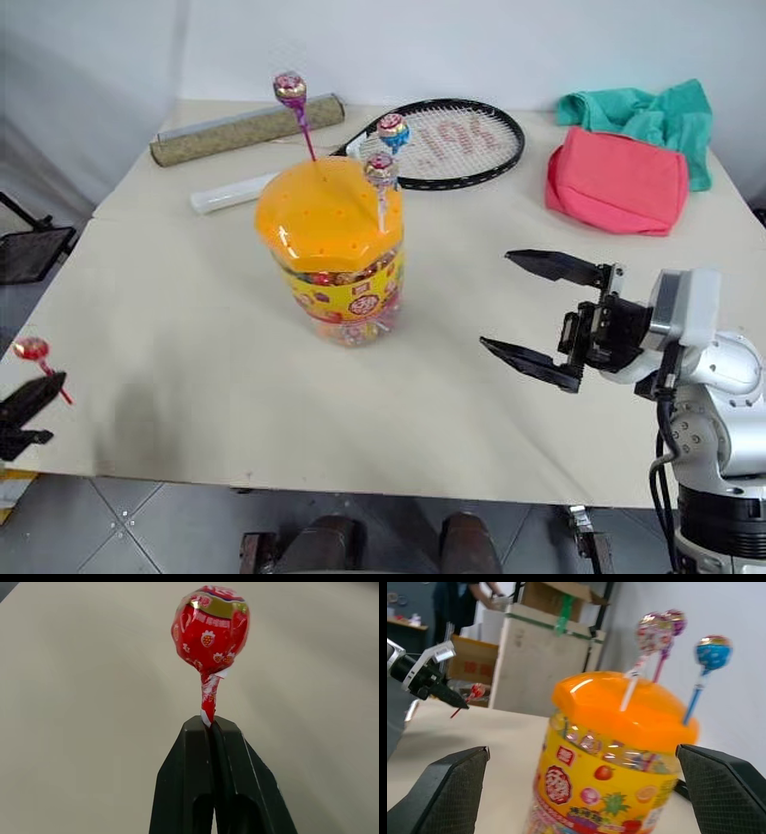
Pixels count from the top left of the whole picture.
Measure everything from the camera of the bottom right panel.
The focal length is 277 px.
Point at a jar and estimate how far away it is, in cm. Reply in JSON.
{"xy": [601, 802], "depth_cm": 23.8}
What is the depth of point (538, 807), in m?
0.289
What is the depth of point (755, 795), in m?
0.064
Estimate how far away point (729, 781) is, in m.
0.071
